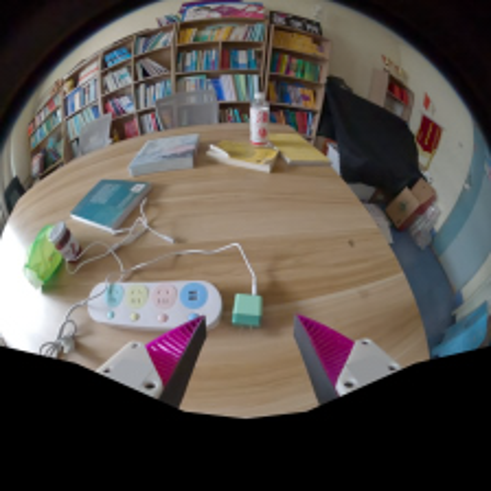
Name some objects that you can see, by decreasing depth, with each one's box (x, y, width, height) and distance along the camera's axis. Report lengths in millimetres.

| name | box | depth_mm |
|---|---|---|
| gray chair | [156, 90, 63, 39] | 1157 |
| yellow book | [267, 134, 64, 33] | 622 |
| yellow book | [206, 140, 72, 33] | 553 |
| thick gray book | [129, 134, 70, 44] | 517 |
| white plastic bottle | [250, 92, 20, 55] | 507 |
| teal book | [70, 180, 81, 55] | 397 |
| green charger | [232, 294, 31, 33] | 256 |

